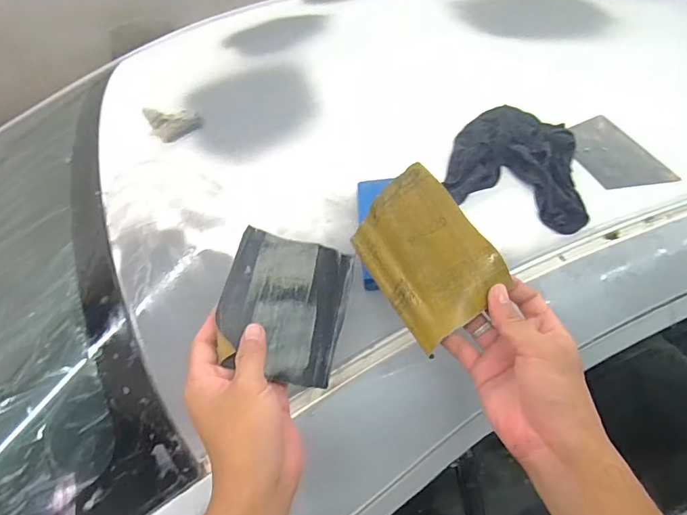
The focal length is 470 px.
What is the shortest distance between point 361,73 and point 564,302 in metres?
0.475

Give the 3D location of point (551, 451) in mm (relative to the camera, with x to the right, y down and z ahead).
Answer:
(140, 130, 308)

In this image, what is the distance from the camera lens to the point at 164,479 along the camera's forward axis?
448mm

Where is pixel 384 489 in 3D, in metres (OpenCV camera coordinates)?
(0.040, 0.222, 0.445)

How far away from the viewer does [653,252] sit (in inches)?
19.35

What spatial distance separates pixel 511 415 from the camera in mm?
327

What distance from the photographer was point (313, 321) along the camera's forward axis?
1.343ft

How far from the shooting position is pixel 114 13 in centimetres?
238.7

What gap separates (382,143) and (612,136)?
30.1 centimetres

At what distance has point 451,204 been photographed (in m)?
0.390

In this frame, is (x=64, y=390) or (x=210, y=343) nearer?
(x=210, y=343)

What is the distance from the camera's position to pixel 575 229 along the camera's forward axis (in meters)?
0.503

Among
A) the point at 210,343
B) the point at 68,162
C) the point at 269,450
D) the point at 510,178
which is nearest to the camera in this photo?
the point at 269,450

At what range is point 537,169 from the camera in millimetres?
545

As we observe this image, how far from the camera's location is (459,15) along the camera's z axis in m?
0.858

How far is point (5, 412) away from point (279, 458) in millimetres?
393

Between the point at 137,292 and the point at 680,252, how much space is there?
615mm

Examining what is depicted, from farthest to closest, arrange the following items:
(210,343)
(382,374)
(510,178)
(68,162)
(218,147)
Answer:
(68,162), (218,147), (510,178), (382,374), (210,343)

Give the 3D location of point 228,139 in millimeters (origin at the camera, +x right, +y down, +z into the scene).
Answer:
(-171, -177, 705)

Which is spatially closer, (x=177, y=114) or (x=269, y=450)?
(x=269, y=450)

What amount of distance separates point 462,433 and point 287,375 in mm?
190

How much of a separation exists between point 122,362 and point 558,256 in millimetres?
495
